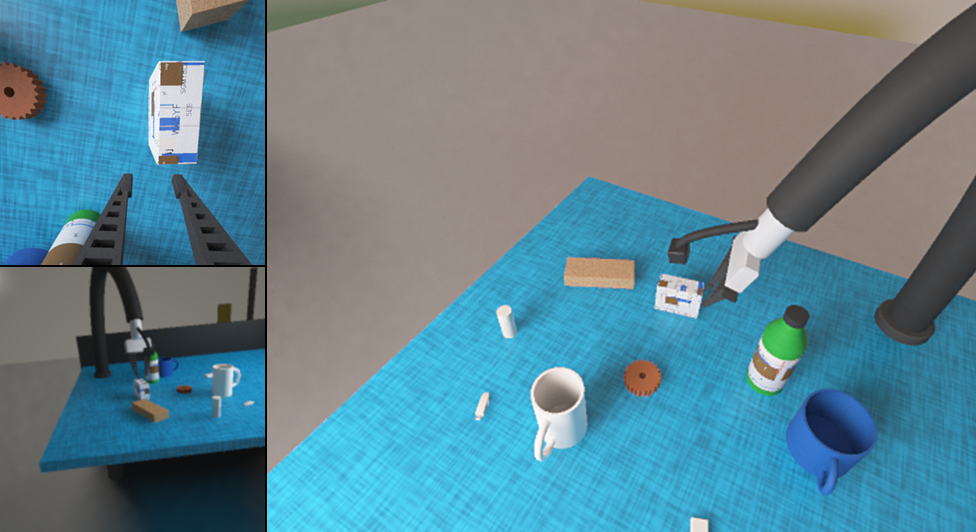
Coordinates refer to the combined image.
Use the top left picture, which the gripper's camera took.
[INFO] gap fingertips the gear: 17 cm
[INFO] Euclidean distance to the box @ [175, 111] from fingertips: 5 cm
